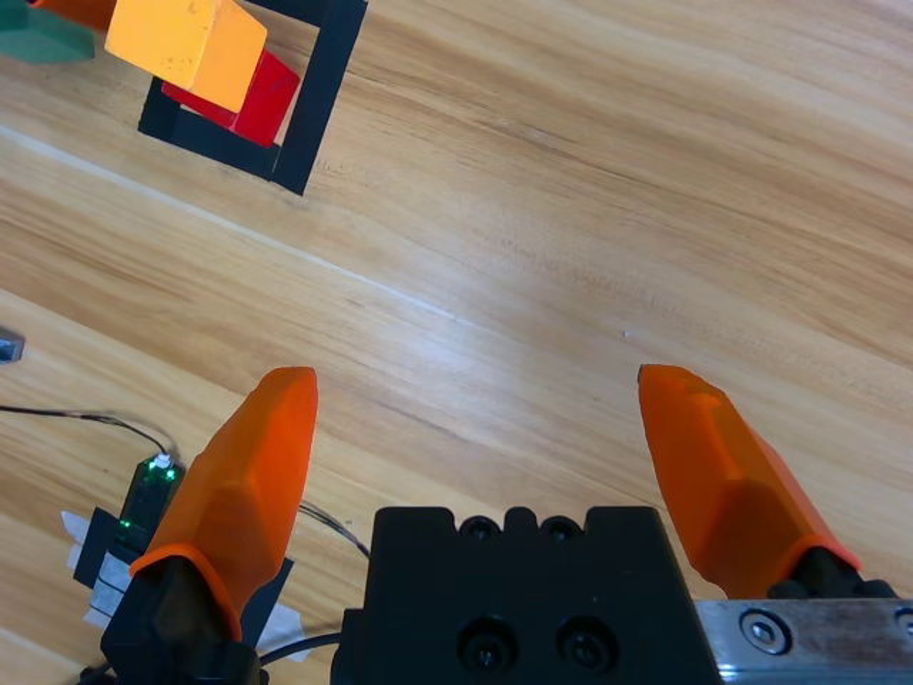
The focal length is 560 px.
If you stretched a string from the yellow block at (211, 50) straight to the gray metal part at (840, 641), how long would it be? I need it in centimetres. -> 26.2 centimetres
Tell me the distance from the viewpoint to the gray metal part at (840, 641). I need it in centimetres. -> 7.3 centimetres
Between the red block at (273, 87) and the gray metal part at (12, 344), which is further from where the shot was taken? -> The gray metal part
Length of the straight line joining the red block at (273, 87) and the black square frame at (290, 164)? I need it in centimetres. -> 3.9 centimetres
